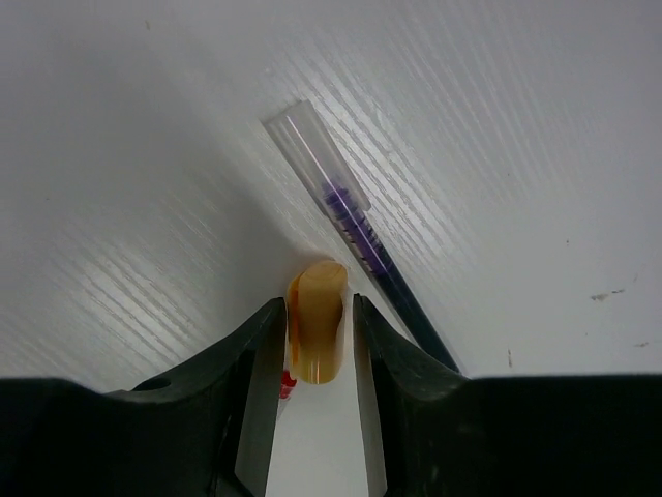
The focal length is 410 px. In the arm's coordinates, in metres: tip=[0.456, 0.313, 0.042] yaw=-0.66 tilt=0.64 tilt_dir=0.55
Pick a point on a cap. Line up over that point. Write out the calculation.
Cap: pixel (297, 129)
Going straight down, the gripper lands at: (318, 304)
Offset right in the picture ≈ -0.006 m
Offset up in the picture ≈ 0.061 m
Picture right, in the arm's axes = (cos(yaw), sin(yaw)) = (cos(-0.66), sin(-0.66)) = (0.790, -0.613)
Picture up, in the arm's axes = (-sin(yaw), cos(yaw)) = (0.613, 0.790)
Move = offset right * picture right + offset up * picture up = -0.006 * (0.790, -0.613) + 0.061 * (0.613, 0.790) = (0.033, 0.052) m
Target = tip + move = (0.456, 0.313) + (0.033, 0.052) = (0.489, 0.365) m
Distance to move = sqrt(0.033^2 + 0.052^2) = 0.062 m
Lined up before the move (within 0.02 m)? 0.062 >= 0.02, so no
